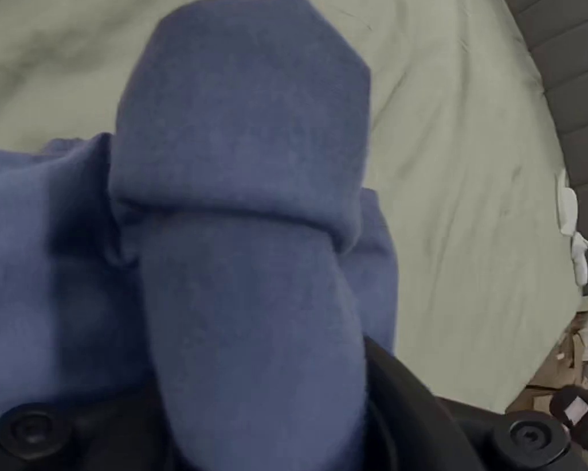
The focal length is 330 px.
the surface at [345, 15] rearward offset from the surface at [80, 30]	4.1 inches.
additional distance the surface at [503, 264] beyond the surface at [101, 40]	7.8 inches.
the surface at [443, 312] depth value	8.7 inches.
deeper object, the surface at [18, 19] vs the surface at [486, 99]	The surface at [486, 99].
